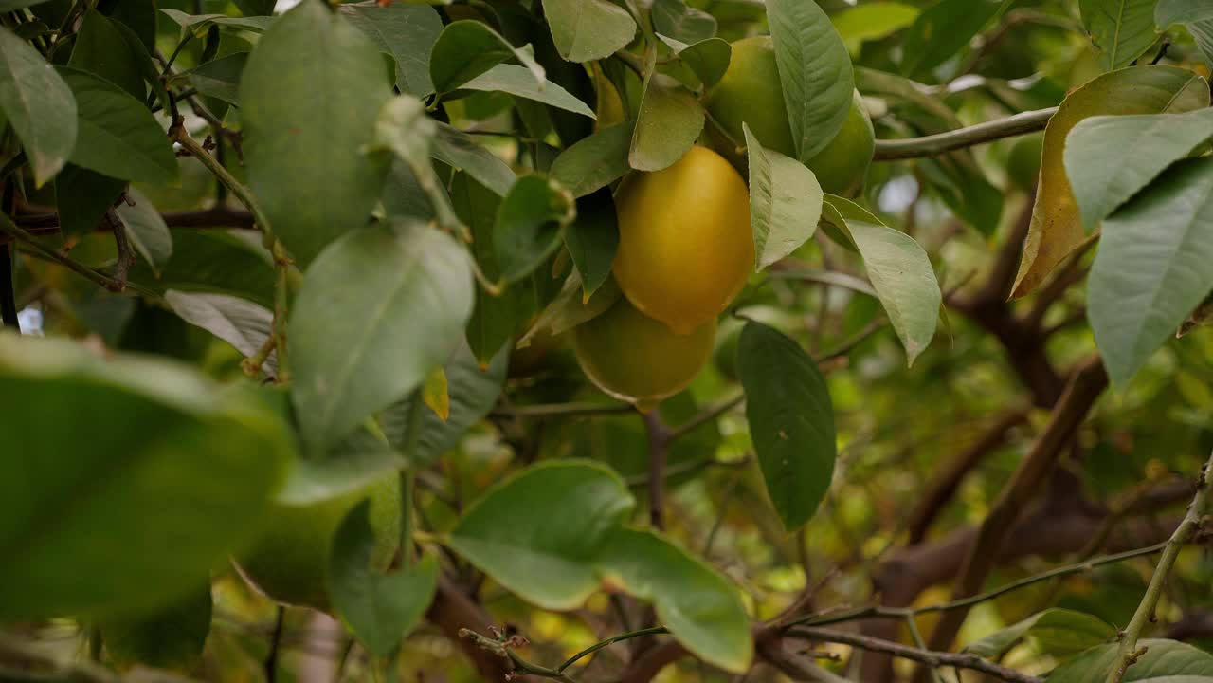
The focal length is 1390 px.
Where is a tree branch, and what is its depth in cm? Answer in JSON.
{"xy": [962, 137], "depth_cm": 62.5}
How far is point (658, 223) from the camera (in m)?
0.558
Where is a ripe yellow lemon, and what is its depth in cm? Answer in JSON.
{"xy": [684, 238], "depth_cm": 55.5}
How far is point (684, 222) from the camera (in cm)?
55.5
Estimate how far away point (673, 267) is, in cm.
55.6
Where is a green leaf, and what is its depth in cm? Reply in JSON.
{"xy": [1056, 186], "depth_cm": 56.0}
